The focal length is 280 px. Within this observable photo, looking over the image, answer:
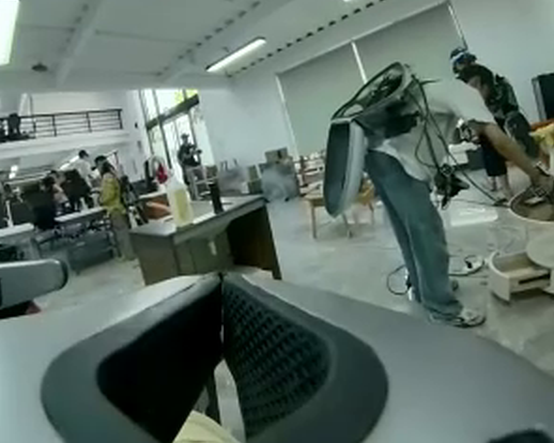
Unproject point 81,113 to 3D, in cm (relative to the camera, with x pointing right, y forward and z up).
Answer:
(-307.4, 357.8, 157.3)

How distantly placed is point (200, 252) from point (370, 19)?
4365 mm

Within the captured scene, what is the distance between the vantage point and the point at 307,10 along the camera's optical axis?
10.847 ft

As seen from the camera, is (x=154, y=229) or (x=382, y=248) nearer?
(x=154, y=229)

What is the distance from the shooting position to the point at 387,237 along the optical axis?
261.4cm

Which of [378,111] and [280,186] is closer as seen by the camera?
[378,111]

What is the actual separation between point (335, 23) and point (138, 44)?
3220mm

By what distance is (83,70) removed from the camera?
3075mm

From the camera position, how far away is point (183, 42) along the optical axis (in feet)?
10.869

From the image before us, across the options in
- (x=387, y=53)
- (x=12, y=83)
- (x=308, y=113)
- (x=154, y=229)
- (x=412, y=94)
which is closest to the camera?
(x=412, y=94)

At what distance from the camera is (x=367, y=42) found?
13.080 feet

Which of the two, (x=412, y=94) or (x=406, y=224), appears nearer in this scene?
(x=412, y=94)

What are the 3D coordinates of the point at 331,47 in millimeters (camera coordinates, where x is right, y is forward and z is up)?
(1015, 4182, 2837)

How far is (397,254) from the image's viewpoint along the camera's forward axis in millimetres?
2254

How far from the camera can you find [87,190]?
3841 millimetres

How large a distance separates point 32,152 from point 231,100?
3.571m

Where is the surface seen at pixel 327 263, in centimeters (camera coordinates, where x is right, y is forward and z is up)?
(41.4, 241.5, -35.0)

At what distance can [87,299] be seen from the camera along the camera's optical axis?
2444 mm

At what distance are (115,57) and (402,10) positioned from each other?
441.3 centimetres

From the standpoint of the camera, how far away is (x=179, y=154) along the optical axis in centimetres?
427.6

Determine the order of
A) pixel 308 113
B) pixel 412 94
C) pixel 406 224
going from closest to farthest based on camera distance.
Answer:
pixel 412 94 → pixel 406 224 → pixel 308 113

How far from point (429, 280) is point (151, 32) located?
12.268ft

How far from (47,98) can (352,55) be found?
510.5 cm
